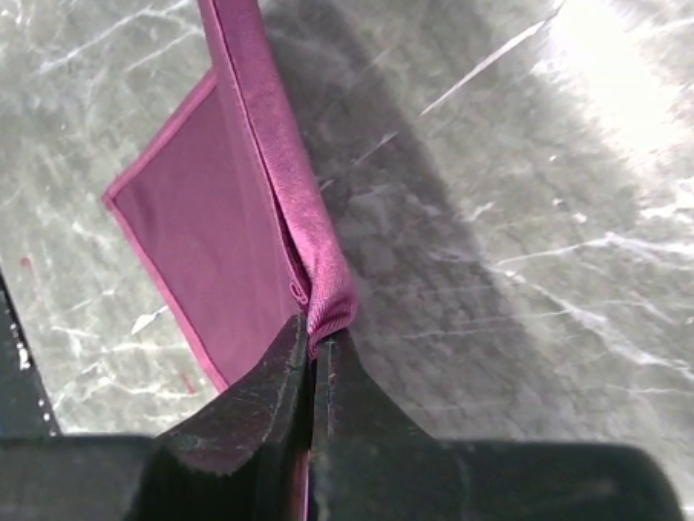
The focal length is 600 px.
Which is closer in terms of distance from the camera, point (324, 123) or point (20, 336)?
point (324, 123)

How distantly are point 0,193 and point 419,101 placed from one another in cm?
33.5

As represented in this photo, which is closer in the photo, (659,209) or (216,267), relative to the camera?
(659,209)

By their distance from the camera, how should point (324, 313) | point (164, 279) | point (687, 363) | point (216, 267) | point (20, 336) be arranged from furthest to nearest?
1. point (20, 336)
2. point (164, 279)
3. point (216, 267)
4. point (687, 363)
5. point (324, 313)

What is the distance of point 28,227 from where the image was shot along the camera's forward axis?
42.6 cm

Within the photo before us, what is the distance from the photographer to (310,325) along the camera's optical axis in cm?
13.5

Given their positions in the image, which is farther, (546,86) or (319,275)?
(546,86)

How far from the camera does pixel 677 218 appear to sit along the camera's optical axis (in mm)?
231

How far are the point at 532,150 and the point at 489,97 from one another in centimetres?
3.1

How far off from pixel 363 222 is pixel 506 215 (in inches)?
2.73

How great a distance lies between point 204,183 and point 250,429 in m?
0.263

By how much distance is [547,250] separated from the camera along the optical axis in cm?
25.5

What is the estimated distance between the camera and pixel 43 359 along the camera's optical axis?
42.4cm

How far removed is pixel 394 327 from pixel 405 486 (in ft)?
0.850

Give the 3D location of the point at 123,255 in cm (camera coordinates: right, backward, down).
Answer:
(-14.2, -37.9, -0.3)

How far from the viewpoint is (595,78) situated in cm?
24.3

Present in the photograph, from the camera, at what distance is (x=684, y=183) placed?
22.9cm

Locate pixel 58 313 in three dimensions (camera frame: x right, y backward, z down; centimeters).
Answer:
(-20.0, -41.3, 3.7)

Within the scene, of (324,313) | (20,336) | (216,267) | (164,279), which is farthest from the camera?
(20,336)

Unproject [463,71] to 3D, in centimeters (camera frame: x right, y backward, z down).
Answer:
(5.2, -26.9, -8.4)

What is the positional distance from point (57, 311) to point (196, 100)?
191 mm

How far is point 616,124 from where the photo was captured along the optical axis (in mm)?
240

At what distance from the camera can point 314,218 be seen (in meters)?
0.161
